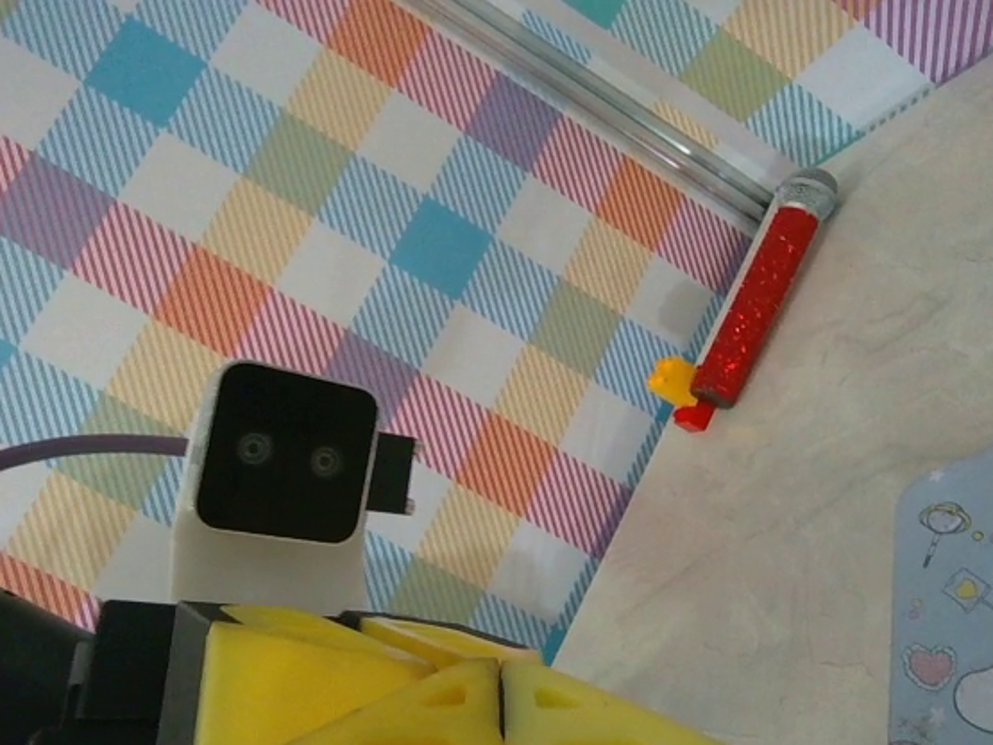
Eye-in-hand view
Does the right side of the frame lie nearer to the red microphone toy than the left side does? yes
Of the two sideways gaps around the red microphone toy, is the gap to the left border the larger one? yes
